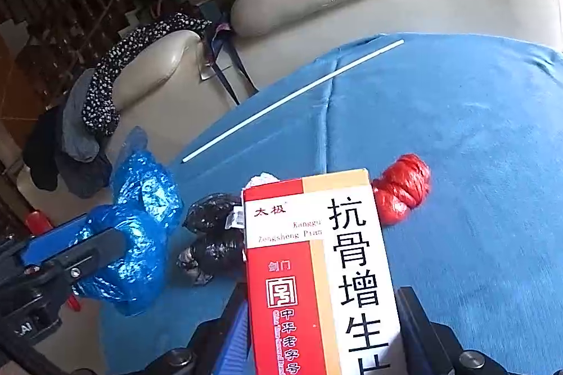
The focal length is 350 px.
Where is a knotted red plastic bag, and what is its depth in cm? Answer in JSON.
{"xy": [404, 185], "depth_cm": 32.5}
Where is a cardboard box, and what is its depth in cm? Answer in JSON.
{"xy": [322, 305], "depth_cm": 10.2}
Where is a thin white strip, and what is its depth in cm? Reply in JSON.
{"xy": [397, 43], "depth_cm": 71.7}
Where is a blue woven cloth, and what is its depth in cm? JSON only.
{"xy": [535, 241], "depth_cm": 25.6}
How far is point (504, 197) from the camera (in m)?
0.305
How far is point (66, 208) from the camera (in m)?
1.499
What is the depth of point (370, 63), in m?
0.685
